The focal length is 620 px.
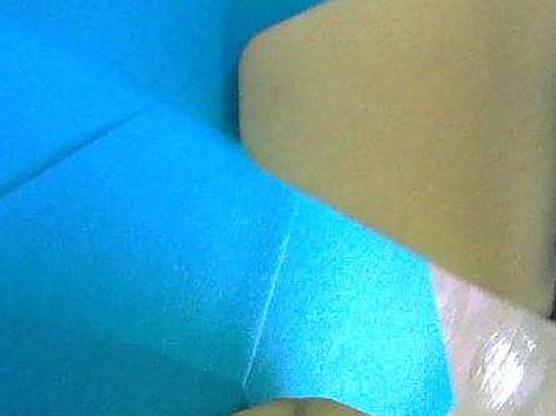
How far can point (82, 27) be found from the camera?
0.061 metres

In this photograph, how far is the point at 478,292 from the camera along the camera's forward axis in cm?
13.6

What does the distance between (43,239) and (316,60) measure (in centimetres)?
3.3

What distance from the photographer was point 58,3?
0.059m

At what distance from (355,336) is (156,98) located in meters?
0.057

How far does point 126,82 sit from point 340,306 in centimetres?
5.2

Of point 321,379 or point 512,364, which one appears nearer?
point 321,379

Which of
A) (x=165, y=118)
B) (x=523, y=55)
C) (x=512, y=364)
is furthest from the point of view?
(x=512, y=364)

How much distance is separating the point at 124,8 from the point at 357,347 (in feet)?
0.223

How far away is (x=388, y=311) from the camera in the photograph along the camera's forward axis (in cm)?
11.1

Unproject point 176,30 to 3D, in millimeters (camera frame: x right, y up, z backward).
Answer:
(-11, 20, -68)

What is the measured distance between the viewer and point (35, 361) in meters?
0.064

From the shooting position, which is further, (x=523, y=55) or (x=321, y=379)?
(x=321, y=379)

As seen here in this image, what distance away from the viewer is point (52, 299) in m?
0.064

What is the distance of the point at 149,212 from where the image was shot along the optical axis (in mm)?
71

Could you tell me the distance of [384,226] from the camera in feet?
0.200

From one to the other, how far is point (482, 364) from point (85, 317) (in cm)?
10.8

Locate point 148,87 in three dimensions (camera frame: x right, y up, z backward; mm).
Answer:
(-14, 13, -67)

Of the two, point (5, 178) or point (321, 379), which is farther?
point (321, 379)

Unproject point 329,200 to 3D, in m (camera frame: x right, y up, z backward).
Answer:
(0.005, 0.001, -0.065)

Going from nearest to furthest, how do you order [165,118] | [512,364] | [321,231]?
1. [165,118]
2. [321,231]
3. [512,364]

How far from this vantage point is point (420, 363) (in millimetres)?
123
